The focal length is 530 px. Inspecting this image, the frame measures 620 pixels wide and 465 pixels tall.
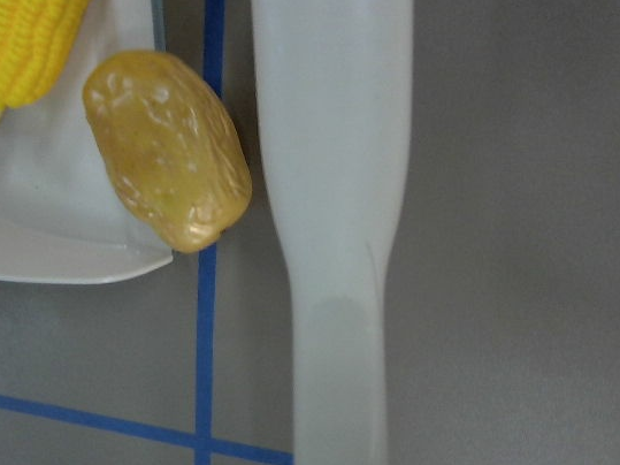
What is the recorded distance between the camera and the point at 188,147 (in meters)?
0.22

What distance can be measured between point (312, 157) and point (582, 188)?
16.7 cm

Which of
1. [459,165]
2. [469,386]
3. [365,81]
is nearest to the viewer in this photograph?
[365,81]

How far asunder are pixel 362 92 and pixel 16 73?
183 millimetres

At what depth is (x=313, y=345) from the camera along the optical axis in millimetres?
125

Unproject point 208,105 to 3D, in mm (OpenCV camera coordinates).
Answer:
(-44, -55, 228)

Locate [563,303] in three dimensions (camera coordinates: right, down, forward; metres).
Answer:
(0.118, 0.033, 0.253)

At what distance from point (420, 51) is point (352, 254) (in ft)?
0.48

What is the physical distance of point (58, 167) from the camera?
0.28 metres

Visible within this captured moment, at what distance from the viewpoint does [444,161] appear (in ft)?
0.81

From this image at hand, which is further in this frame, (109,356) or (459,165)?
(109,356)

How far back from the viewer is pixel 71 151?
0.906 feet

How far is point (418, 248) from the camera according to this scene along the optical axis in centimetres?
25.9

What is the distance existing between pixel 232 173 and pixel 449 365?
0.475 feet

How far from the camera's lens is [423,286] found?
26.4 cm

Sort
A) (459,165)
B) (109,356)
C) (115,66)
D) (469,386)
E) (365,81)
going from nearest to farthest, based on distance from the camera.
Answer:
(365,81) → (115,66) → (459,165) → (469,386) → (109,356)

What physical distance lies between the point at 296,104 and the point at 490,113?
0.14 m

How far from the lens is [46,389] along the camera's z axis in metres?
0.33

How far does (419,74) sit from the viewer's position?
0.24 metres

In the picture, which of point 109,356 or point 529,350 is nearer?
point 529,350

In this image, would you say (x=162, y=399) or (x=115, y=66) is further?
(x=162, y=399)

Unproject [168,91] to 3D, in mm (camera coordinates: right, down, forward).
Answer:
(-59, -59, 220)
